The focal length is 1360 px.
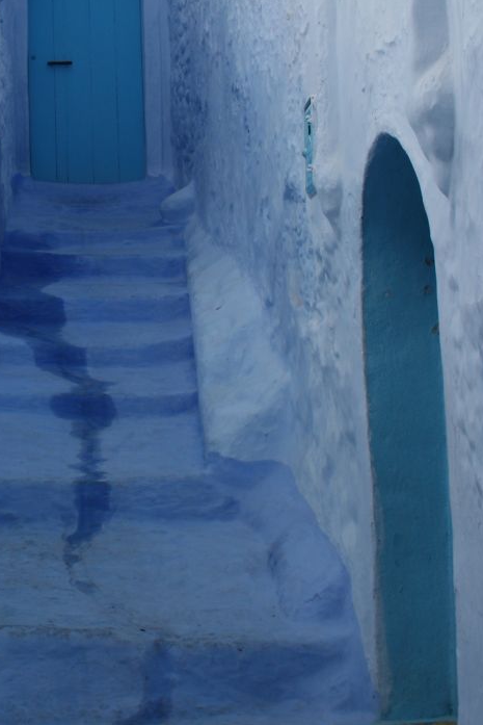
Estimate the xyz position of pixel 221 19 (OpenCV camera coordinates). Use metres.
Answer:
(-0.10, -1.79, 7.02)

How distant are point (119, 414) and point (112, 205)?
10.5 ft

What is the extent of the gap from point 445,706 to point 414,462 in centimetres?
68

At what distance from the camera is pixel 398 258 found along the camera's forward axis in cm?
394

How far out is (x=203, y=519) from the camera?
207 inches

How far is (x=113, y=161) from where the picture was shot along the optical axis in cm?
1006

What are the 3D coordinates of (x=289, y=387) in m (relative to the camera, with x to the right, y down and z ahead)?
(0.18, 0.09, 5.25)

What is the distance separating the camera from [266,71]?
560 cm

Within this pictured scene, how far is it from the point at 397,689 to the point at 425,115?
1.81 meters

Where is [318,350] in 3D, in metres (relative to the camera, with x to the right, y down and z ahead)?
(0.26, -0.04, 4.65)

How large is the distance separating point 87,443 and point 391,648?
6.89ft

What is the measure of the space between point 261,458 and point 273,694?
53.5 inches

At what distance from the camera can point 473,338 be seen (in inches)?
110

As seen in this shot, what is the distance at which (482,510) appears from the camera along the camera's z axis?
9.18 ft

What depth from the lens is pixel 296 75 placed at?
4.83 m

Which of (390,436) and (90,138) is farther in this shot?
(90,138)

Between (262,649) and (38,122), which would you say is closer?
(262,649)

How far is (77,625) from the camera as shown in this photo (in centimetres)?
418

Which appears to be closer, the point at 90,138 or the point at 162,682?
the point at 162,682

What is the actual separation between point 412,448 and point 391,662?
1.95ft

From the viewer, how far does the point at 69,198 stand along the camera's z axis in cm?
907
